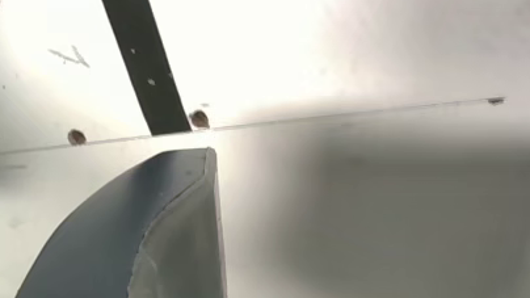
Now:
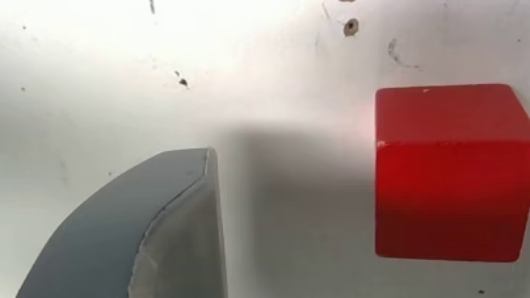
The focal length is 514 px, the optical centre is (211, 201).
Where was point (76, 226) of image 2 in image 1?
on the gripper
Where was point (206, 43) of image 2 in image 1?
out of view
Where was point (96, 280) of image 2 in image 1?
on the gripper
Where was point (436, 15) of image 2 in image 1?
out of view
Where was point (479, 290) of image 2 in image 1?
out of view
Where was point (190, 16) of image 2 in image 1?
out of view
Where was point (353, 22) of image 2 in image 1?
out of view
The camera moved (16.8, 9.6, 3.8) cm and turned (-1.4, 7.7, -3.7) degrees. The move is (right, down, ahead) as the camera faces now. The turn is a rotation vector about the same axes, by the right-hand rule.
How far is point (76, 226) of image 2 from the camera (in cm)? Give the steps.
Same point in image 1: it moves with the camera, so can't triangulate
Depth by eye ~ 9.6 cm
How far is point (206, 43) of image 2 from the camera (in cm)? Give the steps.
Same point in image 1: out of view, so can't triangulate
Depth by eye ~ 17.5 cm
